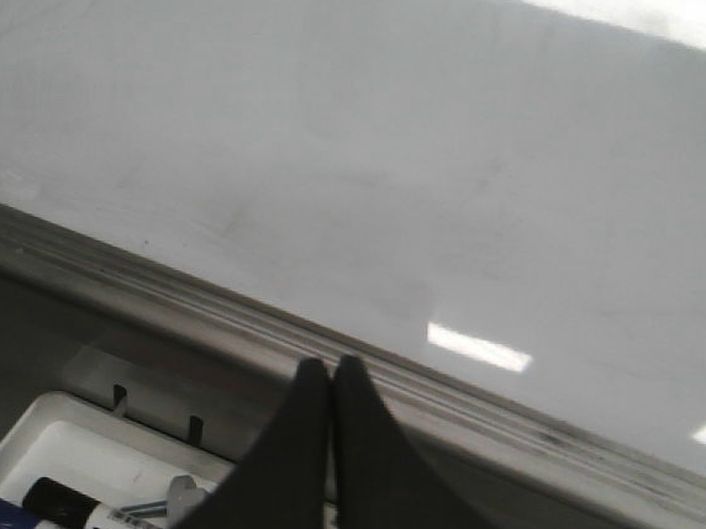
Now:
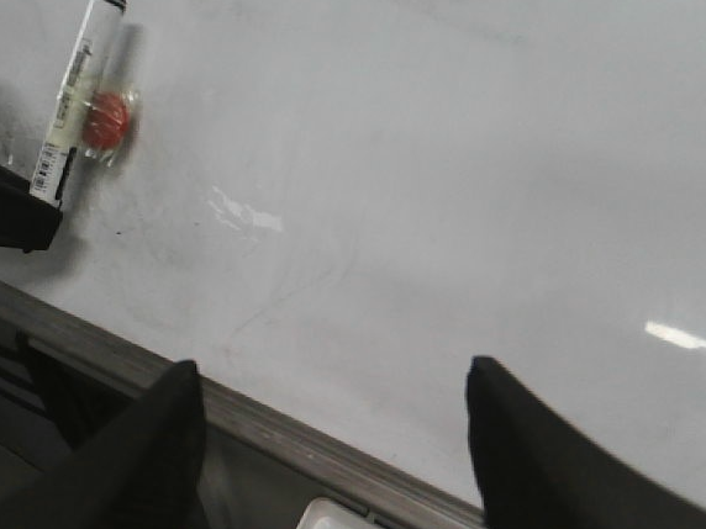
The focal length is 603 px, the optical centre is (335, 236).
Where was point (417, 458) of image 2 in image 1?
[177, 243]
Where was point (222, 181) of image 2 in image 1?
out of view
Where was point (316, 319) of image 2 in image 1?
[46, 64]
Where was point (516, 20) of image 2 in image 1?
out of view
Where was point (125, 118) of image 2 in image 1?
out of view
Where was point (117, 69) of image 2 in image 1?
out of view
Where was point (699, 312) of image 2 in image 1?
[526, 43]
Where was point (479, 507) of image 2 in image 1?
[254, 300]
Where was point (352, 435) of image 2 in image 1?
[86, 221]
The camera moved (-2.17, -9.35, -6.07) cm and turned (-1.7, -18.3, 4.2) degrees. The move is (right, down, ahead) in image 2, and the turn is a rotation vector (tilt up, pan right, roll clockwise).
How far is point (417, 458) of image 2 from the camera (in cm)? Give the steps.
In image 1: (177, 243)
Lens distortion: small
Without the rotation = (177, 243) rotated by (1.7, 18.3, -4.2) degrees = (373, 229)
Disparity in y = 229 − 458 = -229 px
Pixels from centre = 229 − 236 = -7 px
Depth = (focal length × move down − pixels from centre × move ahead) / disparity = (603 × (-9.35) − (-7) × (-6.07)) / (-229) = (-5638.05 − 42.49) / (-229) = -5680.54 / (-229) = 24.8 cm
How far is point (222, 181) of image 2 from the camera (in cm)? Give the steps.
In image 1: out of view, so can't triangulate
Depth by eye ≈ 29.4 cm
